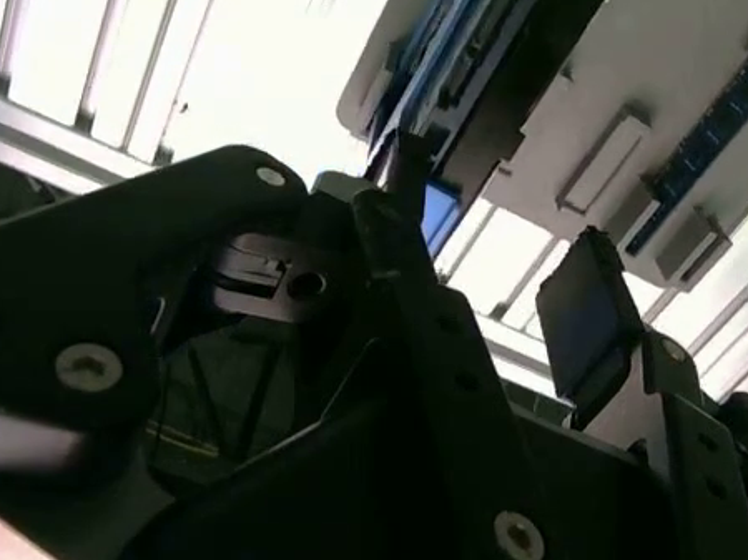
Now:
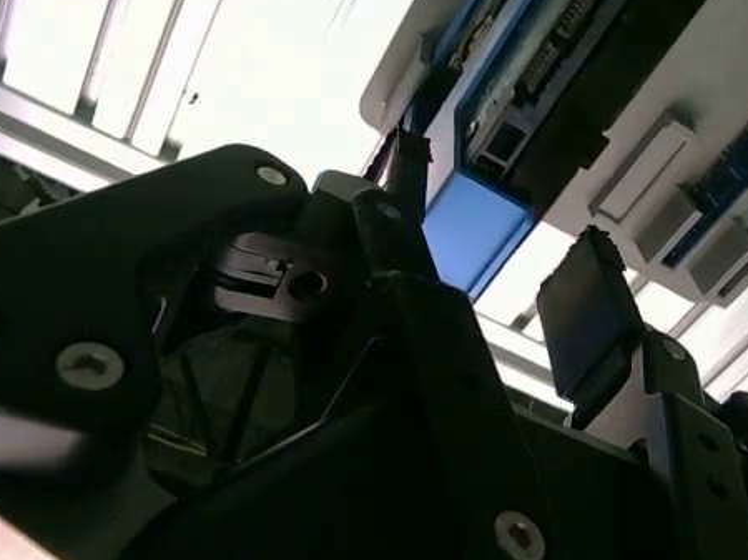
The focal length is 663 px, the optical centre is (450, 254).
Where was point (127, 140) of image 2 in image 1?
[123, 149]
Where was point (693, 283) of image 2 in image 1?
[658, 270]
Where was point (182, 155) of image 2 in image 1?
[175, 159]
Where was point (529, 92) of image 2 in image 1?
[451, 95]
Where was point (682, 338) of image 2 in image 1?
[654, 323]
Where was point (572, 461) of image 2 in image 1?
on the gripper
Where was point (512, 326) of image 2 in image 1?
[492, 315]
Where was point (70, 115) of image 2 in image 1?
[71, 127]
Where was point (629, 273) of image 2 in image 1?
hidden
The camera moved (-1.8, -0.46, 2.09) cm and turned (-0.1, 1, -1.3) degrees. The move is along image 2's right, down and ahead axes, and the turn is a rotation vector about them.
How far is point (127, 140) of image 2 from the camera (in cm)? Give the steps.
Same point in image 1: (123, 149)
Lens distortion: small
Corrected for the turn = (123, 149) rotated by (0.1, -1, 1.3) degrees = (111, 139)
Disparity in x = 111 - 127 = -16 px
Pixels from centre = 111 - 450 = -339 px
Depth = (focal length · move right - pixels from centre · move ahead) / disparity = (663 · (-1.8) - (-339) · 2.09) / (-16) = (-1193.4 - (-708.51)) / (-16) = -484.89 / (-16) = 30.3 cm
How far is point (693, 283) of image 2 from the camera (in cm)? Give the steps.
Same point in image 1: (658, 270)
Lens distortion: small
Corrected for the turn = (658, 270) rotated by (0.1, -1, 1.3) degrees = (645, 273)
Disparity in x = 645 - 693 = -48 px
Pixels from centre = 645 - 450 = 195 px
Depth = (focal length · move right - pixels from centre · move ahead) / disparity = (663 · (-1.8) - 195 · 2.09) / (-48) = (-1193.4 - 407.55) / (-48) = -1600.95 / (-48) = 33.4 cm
